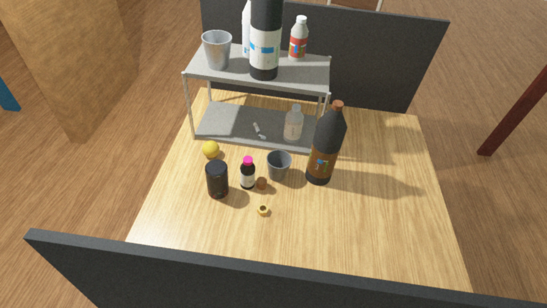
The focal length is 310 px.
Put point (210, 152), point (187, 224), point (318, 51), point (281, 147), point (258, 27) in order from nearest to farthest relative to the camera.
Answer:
point (258, 27)
point (187, 224)
point (210, 152)
point (281, 147)
point (318, 51)

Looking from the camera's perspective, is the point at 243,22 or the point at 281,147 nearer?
the point at 243,22

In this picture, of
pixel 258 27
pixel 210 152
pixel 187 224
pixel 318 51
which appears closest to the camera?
pixel 258 27

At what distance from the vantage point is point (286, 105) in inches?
51.58

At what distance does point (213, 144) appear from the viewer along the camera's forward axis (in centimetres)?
104.2

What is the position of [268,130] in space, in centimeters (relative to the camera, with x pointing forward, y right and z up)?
(116.9, -2.0, 9.0)

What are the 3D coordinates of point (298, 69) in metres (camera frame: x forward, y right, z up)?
(0.988, 0.082, 0.273)

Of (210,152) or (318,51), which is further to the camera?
(318,51)

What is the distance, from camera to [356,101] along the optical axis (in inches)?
57.93

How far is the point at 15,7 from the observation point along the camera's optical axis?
133.6 cm

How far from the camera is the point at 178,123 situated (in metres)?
2.133

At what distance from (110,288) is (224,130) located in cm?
64.9

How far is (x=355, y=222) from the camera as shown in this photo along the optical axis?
0.938 metres

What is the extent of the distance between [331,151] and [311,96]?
64.0 centimetres

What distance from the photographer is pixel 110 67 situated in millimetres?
2084

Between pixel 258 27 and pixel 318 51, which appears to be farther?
pixel 318 51

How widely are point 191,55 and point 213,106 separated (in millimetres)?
1725

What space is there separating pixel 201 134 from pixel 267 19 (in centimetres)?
50.3

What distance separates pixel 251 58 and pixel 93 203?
129.9 centimetres

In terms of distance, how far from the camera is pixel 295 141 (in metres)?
1.129

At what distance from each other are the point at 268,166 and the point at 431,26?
2.783 feet

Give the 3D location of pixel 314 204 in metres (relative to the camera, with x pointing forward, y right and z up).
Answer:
(0.973, 0.129, -0.160)

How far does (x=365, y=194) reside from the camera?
3.327 ft
